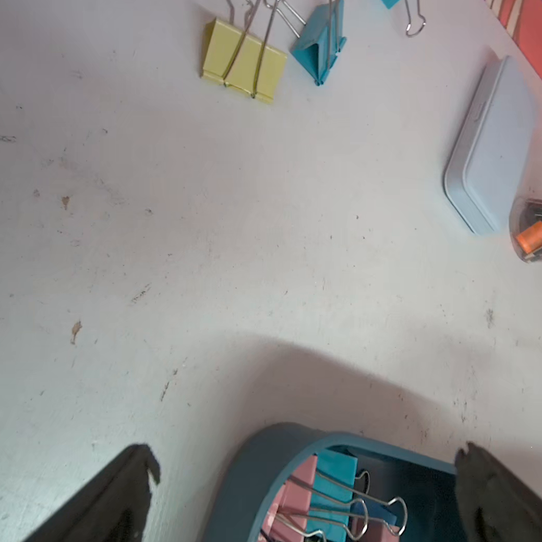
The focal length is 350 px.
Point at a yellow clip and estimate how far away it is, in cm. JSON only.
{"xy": [221, 33], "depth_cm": 21.2}
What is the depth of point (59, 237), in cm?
17.8
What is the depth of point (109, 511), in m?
0.08
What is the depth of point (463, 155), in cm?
35.9
